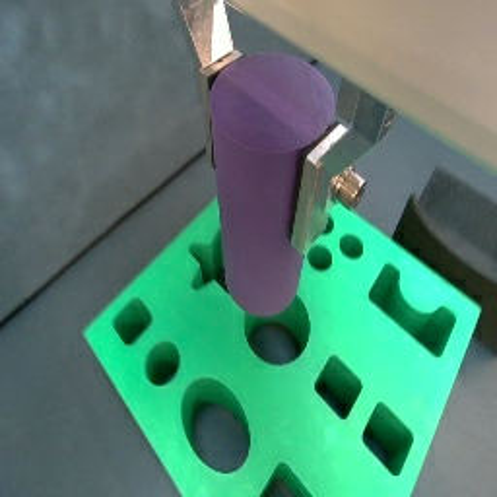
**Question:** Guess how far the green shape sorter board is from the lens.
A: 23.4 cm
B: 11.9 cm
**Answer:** A

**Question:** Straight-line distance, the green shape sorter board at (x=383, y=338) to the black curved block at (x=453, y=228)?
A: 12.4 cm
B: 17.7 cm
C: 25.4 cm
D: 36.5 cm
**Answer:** B

